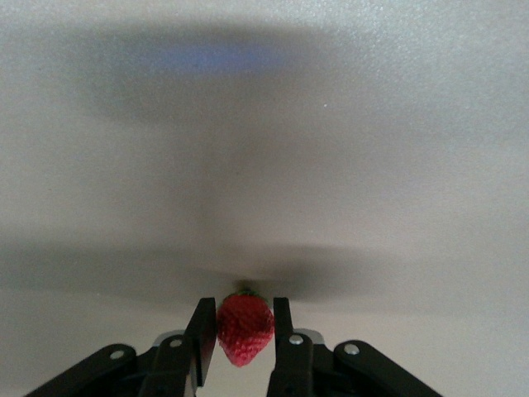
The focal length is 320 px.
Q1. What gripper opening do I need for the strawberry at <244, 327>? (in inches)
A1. Just about 1.2in.

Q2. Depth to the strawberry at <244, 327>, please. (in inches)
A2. Estimated at 5.9in.

